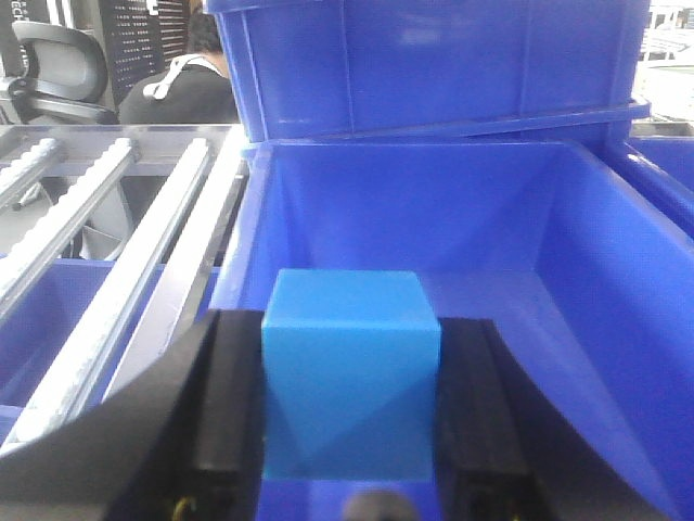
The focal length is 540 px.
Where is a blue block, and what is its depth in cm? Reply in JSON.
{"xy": [352, 337], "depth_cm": 10.0}
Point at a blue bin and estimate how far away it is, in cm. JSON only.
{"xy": [321, 67], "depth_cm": 56.9}
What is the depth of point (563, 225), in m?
0.583
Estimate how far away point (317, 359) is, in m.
0.101
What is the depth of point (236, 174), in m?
0.849
